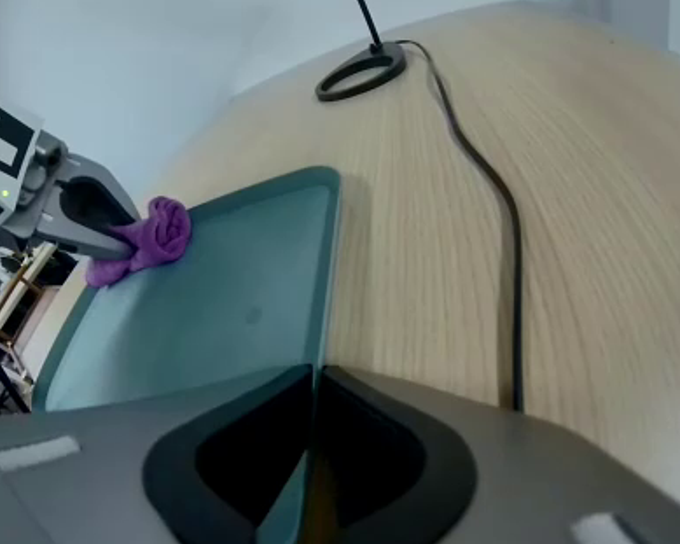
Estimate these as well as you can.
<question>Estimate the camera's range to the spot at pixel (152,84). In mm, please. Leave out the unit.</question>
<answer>713</answer>
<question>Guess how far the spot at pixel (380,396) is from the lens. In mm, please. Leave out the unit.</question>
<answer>85</answer>
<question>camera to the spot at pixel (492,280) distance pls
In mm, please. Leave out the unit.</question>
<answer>103</answer>
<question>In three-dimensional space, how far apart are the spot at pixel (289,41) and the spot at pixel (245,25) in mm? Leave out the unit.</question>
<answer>148</answer>
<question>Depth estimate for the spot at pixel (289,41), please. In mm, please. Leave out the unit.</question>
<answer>592</answer>
